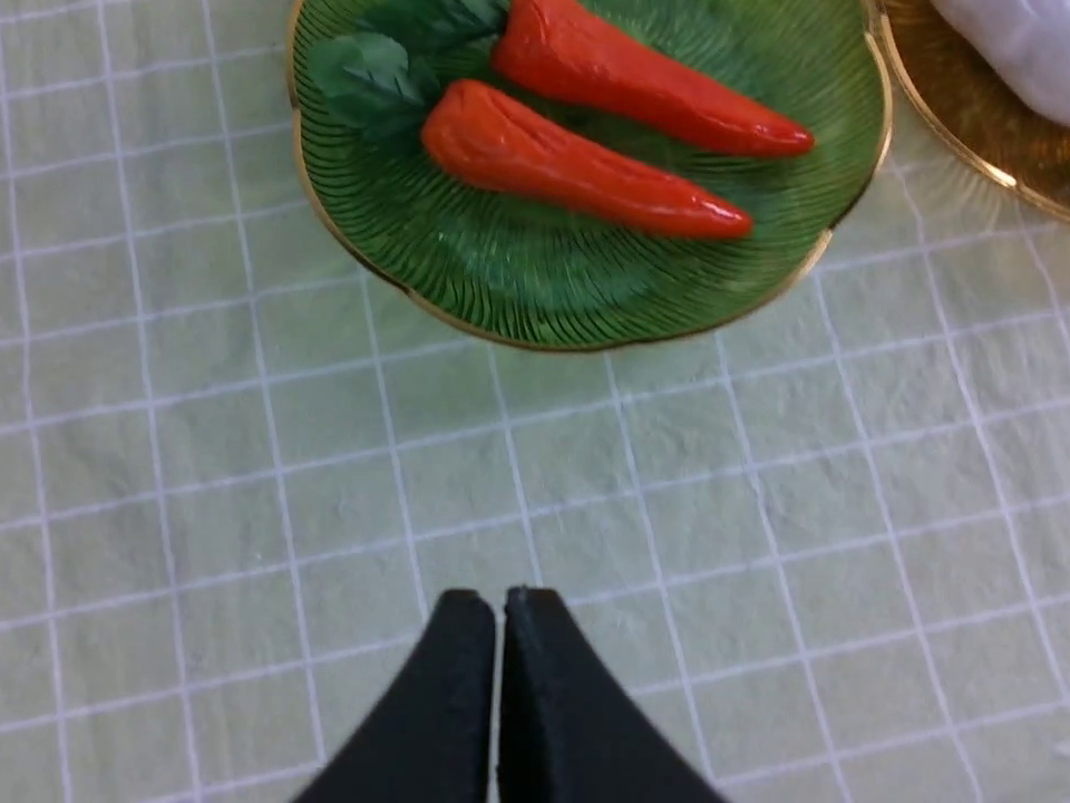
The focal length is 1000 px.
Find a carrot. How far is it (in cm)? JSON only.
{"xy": [494, 143], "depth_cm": 40.8}
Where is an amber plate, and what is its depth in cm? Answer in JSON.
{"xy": [1024, 152], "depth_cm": 44.6}
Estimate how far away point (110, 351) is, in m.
0.423
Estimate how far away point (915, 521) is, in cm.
41.0
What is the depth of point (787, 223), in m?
0.424
